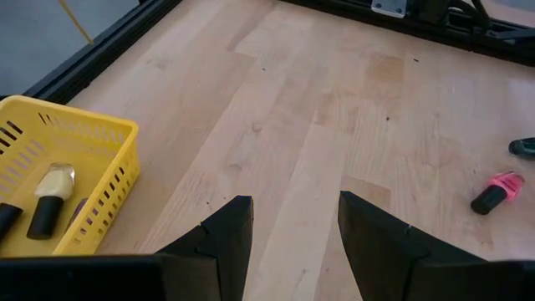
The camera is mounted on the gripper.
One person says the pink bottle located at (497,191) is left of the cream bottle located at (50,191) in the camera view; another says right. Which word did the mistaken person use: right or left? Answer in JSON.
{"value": "left"}
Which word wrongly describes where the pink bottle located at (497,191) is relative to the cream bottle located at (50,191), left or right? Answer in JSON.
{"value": "left"}
